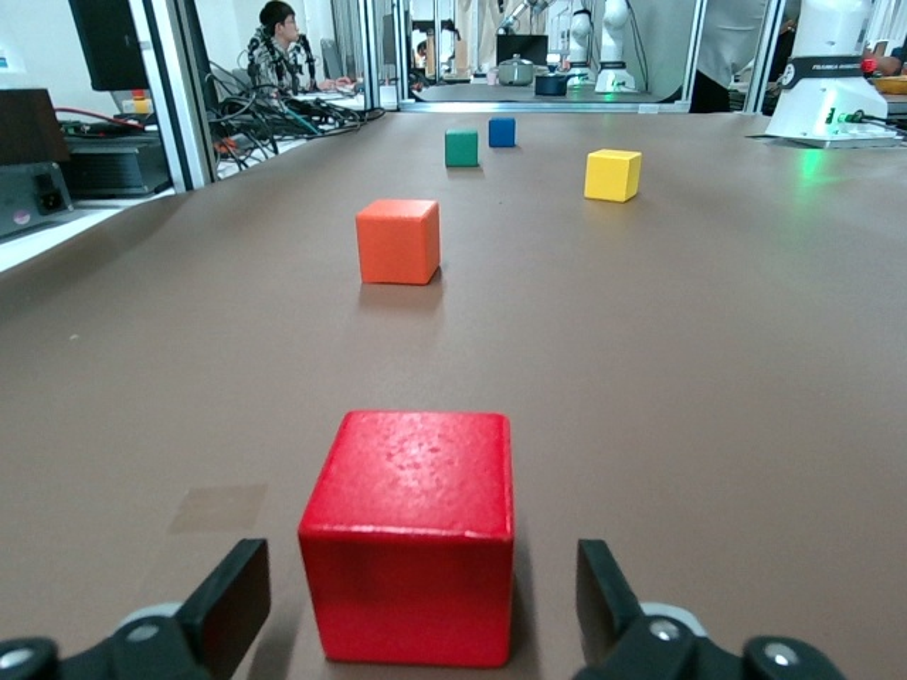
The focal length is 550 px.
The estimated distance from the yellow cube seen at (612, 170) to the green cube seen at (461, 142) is 29.1 centimeters.
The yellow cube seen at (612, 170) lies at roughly 60.7 centimeters from the camera.
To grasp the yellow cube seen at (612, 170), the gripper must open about 5.7 centimeters.
